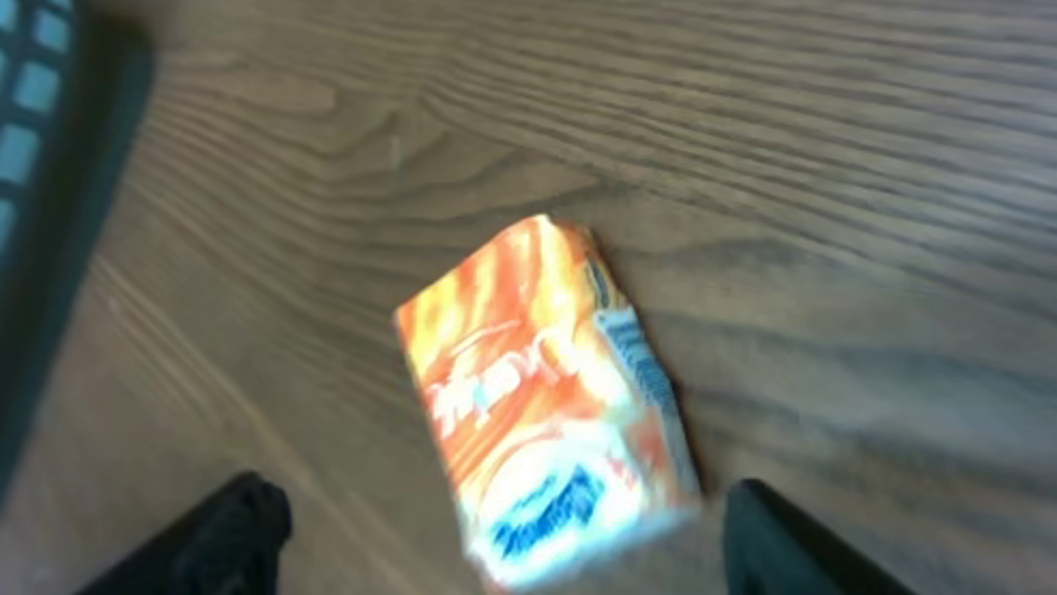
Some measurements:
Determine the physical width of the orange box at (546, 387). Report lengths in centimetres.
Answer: 5.5 centimetres
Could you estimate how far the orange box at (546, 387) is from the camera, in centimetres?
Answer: 15.3 centimetres
